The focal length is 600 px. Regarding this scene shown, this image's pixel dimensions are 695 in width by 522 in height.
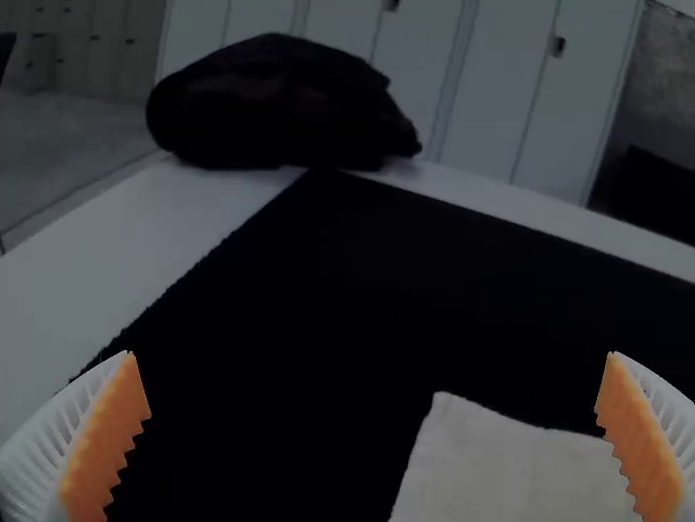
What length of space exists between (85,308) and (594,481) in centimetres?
44.8

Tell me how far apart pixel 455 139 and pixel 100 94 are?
8.670ft

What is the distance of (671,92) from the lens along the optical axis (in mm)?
3442

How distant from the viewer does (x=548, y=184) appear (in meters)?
3.446

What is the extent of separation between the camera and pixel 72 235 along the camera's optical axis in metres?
0.576

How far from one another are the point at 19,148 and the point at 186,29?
4.523ft

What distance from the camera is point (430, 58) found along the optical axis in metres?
3.279

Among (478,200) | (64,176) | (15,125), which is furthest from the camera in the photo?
(15,125)

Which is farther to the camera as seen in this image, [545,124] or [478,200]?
[545,124]

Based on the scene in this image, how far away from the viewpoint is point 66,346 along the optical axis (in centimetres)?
42.2

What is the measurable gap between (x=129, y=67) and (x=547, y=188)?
2.988 m

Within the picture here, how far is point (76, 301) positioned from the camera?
18.81 inches

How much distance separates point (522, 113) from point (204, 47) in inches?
81.35

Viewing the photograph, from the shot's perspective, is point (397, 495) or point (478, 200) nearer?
point (397, 495)

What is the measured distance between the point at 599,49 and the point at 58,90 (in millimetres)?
3934

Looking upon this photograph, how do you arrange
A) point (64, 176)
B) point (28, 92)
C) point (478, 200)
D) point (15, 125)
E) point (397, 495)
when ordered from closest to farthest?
point (397, 495), point (478, 200), point (64, 176), point (15, 125), point (28, 92)

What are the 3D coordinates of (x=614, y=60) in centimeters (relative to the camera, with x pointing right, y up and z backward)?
(135.8, 122.0, -301.4)

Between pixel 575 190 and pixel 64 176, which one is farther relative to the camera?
pixel 575 190

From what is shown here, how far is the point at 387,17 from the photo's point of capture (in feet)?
10.569

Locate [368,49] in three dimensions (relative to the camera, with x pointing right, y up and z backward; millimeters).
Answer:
(-61, 1312, -3332)

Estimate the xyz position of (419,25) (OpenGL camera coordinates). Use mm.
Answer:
(235, 1424, -3204)

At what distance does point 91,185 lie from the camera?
2639 mm

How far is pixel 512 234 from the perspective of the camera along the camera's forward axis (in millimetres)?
826
